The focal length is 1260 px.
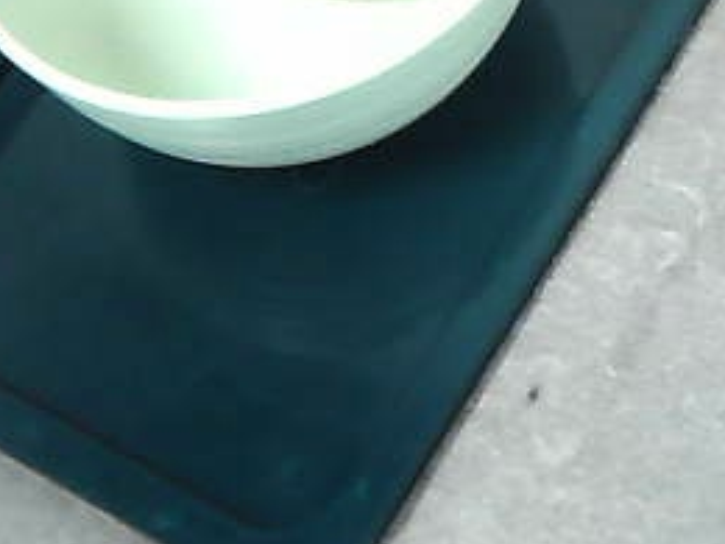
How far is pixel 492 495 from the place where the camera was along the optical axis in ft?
0.87

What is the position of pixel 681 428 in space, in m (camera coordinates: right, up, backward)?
(0.068, -0.033, -0.264)

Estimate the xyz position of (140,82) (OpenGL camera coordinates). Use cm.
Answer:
(-5.2, 4.5, -30.5)

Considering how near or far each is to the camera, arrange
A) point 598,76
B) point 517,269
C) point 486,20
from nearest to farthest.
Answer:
1. point 486,20
2. point 517,269
3. point 598,76

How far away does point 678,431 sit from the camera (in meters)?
0.26

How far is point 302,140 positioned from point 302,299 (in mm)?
48

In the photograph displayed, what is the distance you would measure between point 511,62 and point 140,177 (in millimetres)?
96

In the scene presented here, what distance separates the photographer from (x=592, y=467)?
0.867ft

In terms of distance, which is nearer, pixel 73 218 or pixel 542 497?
pixel 542 497

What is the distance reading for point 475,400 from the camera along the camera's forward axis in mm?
277

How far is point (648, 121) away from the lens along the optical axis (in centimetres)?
30.1

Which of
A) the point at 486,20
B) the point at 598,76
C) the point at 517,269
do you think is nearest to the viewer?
the point at 486,20

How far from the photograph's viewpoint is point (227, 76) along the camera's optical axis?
0.32m

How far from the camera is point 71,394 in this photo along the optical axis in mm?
293

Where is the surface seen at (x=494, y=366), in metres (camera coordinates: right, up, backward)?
(0.030, -0.021, -0.280)

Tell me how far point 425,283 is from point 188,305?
0.185 ft

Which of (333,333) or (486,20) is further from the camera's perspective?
(333,333)

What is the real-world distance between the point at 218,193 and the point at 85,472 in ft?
0.25

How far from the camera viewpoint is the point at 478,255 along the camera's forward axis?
11.39 inches

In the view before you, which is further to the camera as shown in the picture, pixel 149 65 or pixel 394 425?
pixel 149 65

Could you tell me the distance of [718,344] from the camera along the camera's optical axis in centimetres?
27.1

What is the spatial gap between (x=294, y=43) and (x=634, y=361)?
4.63 inches

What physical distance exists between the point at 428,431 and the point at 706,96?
0.11 meters
